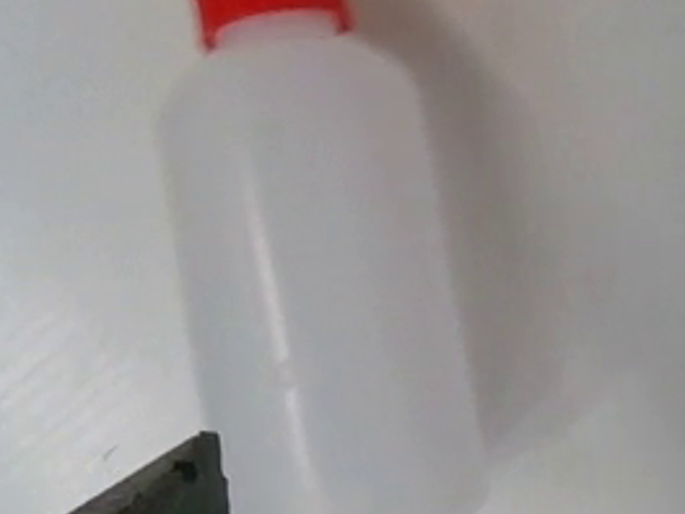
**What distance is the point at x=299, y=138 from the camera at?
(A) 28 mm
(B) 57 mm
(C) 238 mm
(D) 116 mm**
(C)

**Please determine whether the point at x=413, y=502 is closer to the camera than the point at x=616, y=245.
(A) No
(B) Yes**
(B)

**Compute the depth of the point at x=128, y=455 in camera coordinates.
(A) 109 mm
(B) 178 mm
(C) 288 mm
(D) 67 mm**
(C)

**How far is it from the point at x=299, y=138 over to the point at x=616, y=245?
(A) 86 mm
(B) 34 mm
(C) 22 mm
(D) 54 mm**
(A)

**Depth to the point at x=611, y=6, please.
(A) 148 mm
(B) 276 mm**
(B)

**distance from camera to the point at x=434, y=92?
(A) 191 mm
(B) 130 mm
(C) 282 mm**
(C)

